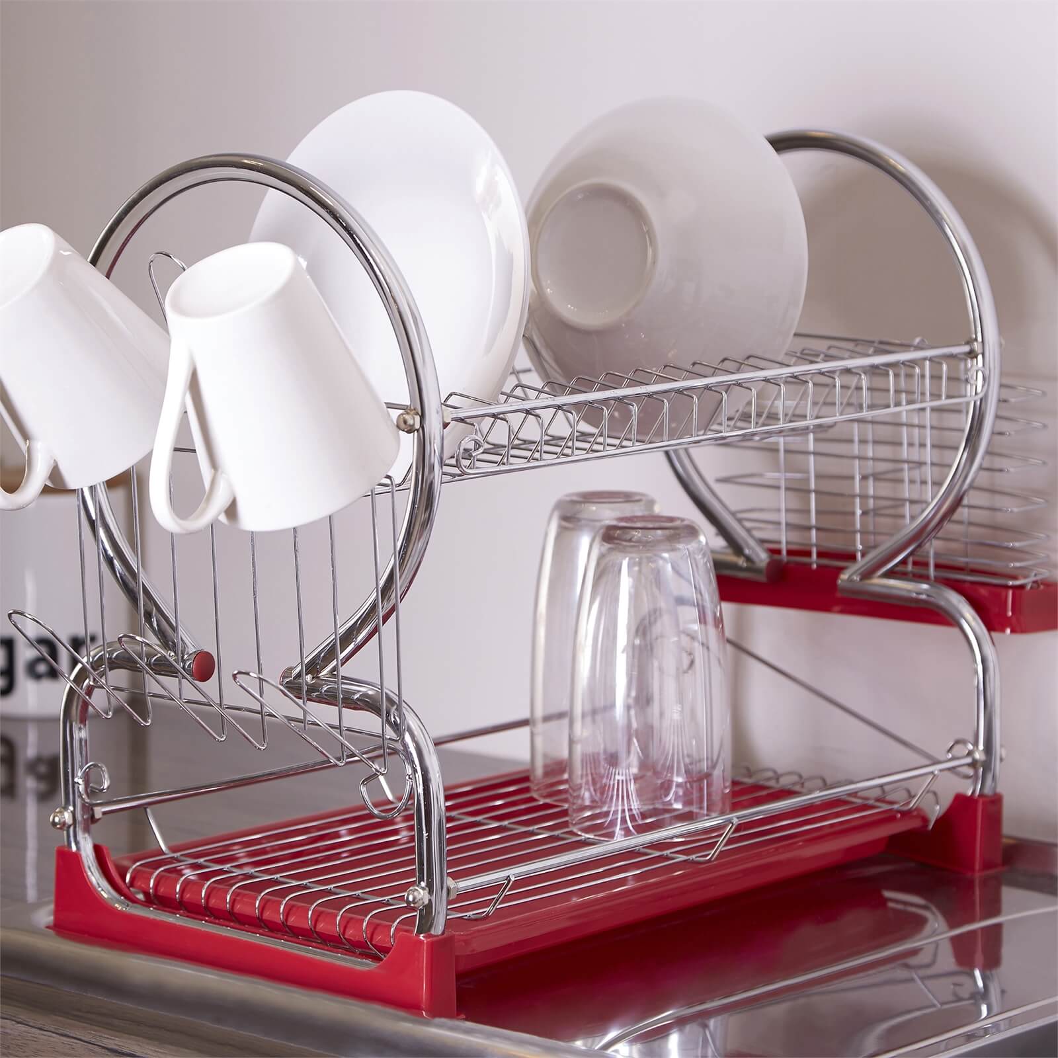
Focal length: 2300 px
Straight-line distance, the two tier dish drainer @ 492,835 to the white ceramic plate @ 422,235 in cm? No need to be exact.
The estimated distance from the white ceramic plate @ 422,235 to the two tier dish drainer @ 492,835 is 27 centimetres.

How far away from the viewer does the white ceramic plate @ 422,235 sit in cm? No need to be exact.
The picture puts the white ceramic plate @ 422,235 at a depth of 96 centimetres.

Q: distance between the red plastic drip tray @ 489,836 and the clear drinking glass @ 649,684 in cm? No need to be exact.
The clear drinking glass @ 649,684 lies at a distance from the red plastic drip tray @ 489,836 of about 10 centimetres.

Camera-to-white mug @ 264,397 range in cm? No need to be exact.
The distance from the camera to the white mug @ 264,397 comes out to 79 centimetres.

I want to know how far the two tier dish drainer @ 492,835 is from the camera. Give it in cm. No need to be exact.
The distance between the lens and the two tier dish drainer @ 492,835 is 103 centimetres.

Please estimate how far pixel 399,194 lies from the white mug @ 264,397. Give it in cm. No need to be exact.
The direct distance between pixel 399,194 and the white mug @ 264,397 works out to 20 centimetres.

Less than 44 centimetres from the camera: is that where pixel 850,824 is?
no

